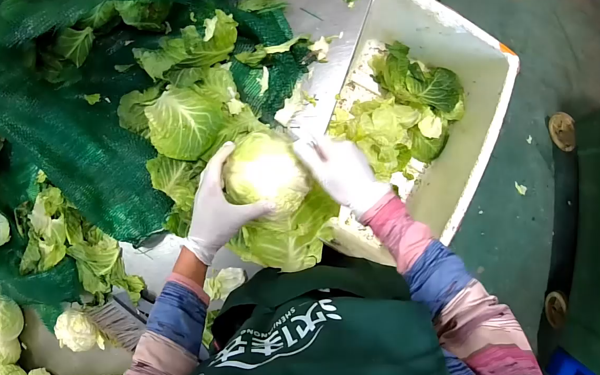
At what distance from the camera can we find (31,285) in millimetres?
492

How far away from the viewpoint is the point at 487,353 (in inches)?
9.53

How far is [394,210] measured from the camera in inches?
15.63

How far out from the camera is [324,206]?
1.822 feet

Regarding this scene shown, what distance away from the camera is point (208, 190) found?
0.424 metres

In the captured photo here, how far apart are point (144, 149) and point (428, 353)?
55.1 centimetres

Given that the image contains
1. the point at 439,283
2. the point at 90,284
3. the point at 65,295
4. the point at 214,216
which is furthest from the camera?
the point at 90,284

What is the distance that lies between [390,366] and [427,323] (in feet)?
0.203

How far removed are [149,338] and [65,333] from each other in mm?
399

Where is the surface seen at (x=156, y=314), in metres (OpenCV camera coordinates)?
(-0.172, 0.158, 0.346)

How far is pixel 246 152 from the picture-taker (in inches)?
17.80

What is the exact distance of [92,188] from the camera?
50.1 centimetres

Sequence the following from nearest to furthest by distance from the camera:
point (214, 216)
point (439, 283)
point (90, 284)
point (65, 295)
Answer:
point (439, 283), point (214, 216), point (65, 295), point (90, 284)

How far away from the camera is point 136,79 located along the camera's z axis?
58.1 centimetres

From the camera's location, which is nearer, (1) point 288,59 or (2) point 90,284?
(1) point 288,59

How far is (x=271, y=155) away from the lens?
448mm

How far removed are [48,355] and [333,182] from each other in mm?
895

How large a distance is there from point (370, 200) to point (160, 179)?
35.3 centimetres

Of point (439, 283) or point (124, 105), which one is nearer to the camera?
point (439, 283)

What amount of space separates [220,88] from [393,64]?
578mm

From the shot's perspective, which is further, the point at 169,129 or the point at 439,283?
the point at 169,129

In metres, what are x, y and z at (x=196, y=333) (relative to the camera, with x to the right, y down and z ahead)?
(-0.127, 0.188, 0.365)

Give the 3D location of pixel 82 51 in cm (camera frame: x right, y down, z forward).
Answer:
(-46.3, -30.0, 53.7)
